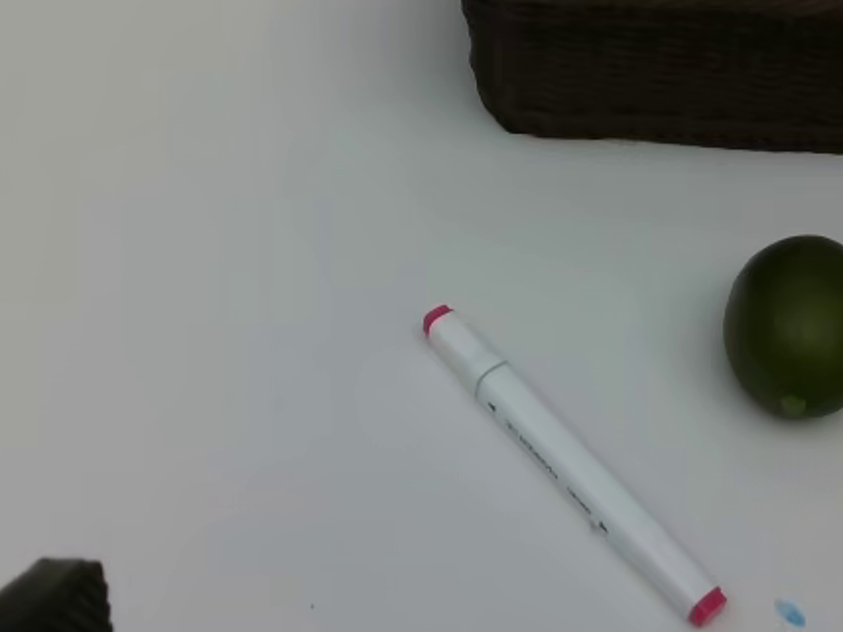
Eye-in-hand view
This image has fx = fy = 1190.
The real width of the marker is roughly 0.018 metres.
